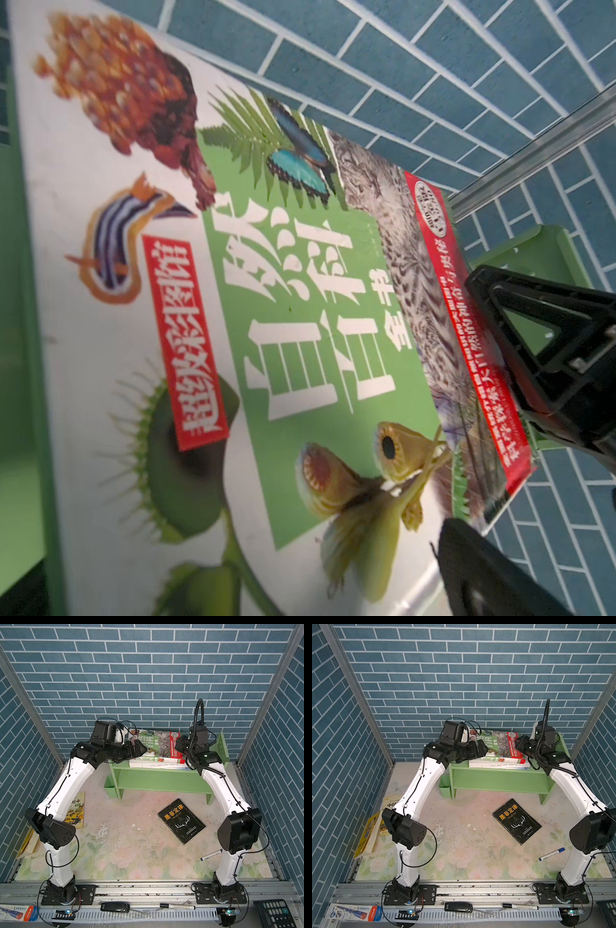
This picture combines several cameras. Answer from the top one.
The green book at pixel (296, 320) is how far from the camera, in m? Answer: 0.111 metres
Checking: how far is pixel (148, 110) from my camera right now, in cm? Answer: 9.3 centimetres
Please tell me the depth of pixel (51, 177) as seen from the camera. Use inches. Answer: 2.6 inches
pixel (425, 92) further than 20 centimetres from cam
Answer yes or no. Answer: Yes
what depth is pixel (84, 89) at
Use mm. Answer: 80 millimetres
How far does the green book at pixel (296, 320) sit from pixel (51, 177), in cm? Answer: 7.2 centimetres
